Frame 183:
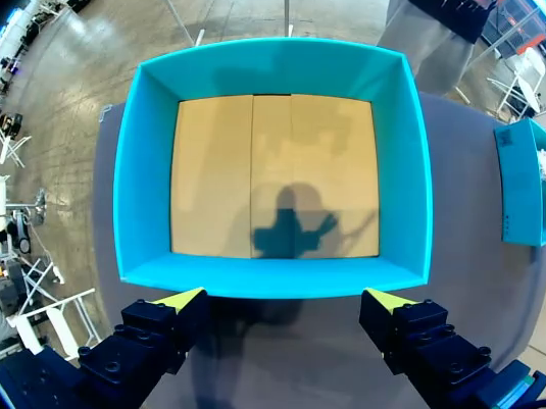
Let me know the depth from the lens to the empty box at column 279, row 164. 34.1 cm
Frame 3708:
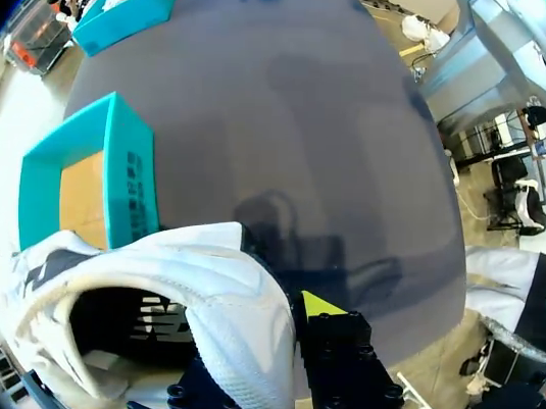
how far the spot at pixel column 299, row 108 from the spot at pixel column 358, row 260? 30.0 cm
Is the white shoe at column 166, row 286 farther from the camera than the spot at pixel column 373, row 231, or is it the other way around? the spot at pixel column 373, row 231
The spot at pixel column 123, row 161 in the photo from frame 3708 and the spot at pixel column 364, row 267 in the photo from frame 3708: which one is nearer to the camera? the spot at pixel column 123, row 161 in the photo from frame 3708
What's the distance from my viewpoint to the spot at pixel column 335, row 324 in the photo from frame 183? 33.1 cm
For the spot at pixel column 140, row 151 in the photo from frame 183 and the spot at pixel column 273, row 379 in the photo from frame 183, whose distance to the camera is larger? the spot at pixel column 273, row 379 in the photo from frame 183
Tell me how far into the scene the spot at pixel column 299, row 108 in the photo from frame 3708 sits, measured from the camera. 37.9 cm
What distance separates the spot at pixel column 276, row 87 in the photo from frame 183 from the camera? 32.3 cm
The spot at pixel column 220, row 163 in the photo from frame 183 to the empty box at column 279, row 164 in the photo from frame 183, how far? 9.8 cm
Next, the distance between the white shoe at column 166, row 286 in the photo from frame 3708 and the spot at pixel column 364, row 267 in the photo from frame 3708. 35.2 cm
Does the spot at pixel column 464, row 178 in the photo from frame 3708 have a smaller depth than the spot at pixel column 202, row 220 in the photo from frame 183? nope
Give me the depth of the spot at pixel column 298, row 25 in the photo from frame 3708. 41.7 cm
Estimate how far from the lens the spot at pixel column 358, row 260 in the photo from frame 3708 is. 35.0 cm
